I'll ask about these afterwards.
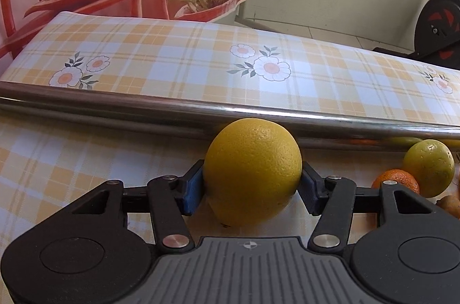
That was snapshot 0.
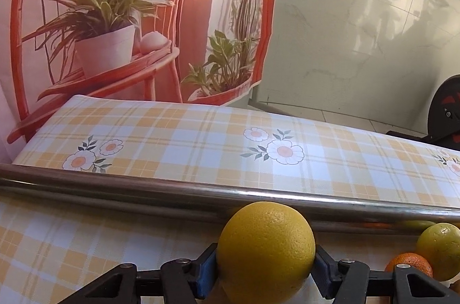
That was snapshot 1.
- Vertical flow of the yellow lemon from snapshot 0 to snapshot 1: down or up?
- Down
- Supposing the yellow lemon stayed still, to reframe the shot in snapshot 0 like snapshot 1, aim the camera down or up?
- Up
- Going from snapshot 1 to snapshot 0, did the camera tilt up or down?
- Down
